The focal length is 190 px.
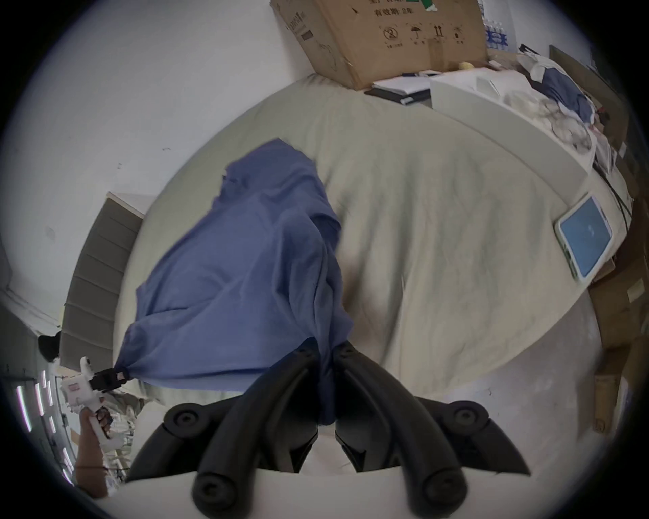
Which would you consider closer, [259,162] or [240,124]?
[259,162]

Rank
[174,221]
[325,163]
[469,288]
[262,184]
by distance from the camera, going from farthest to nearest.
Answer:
[174,221], [262,184], [325,163], [469,288]

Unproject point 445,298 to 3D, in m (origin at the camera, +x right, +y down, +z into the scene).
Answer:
(0.103, 0.033, 0.141)

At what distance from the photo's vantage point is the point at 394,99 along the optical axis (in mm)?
284

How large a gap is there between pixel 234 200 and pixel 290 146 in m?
0.149

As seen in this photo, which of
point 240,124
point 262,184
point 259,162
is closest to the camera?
point 262,184

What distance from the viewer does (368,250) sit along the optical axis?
0.189 meters

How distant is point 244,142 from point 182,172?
0.641 m

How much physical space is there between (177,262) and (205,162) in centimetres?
48.5

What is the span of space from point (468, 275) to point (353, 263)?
11.1 cm

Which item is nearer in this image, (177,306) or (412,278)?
(412,278)

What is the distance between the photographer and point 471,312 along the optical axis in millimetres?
126

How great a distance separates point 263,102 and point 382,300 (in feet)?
3.349

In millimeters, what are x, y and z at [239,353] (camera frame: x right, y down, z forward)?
(-101, 111, 195)

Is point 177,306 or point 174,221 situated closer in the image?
point 177,306

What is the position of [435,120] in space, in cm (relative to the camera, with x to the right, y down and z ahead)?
(18.2, -22.9, 22.7)

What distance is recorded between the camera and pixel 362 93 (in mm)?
354

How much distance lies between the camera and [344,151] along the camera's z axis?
0.266 meters

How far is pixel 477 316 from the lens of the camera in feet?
0.402

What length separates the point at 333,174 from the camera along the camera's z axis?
0.252 meters

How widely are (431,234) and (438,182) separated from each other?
0.072 m

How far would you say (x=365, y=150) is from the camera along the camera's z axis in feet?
0.821

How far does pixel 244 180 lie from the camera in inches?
13.31
